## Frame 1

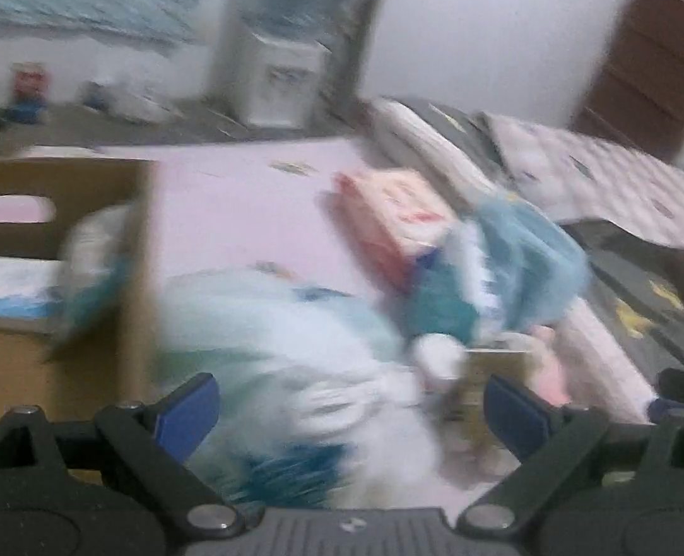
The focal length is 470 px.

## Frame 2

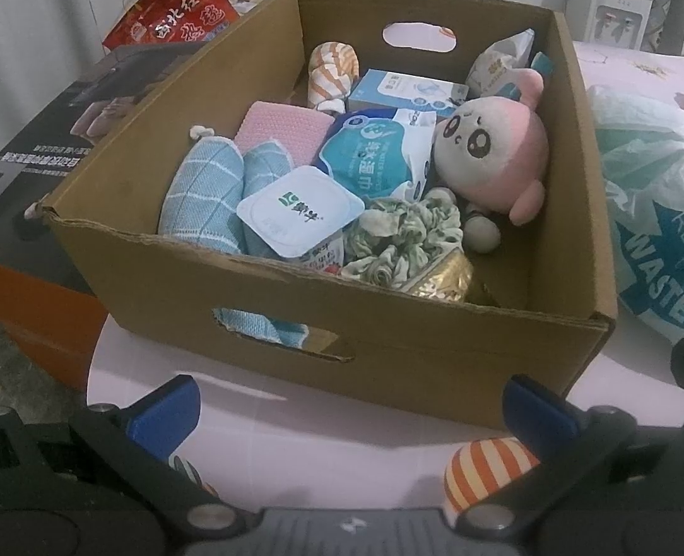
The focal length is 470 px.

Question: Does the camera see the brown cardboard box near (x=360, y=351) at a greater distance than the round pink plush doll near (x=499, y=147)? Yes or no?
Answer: no

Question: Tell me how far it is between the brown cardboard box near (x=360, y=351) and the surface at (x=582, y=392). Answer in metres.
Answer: About 0.147 m apart.

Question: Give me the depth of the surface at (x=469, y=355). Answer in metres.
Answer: It's about 0.191 m away.

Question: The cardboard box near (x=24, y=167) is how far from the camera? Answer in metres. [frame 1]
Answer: I'd estimate 0.331 m.

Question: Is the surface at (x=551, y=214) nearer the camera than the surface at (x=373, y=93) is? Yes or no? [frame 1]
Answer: yes

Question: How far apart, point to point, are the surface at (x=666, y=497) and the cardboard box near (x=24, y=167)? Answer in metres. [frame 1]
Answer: The distance is about 0.445 m.

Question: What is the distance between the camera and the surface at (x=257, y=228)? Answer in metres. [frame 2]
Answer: Maybe 0.278 m.

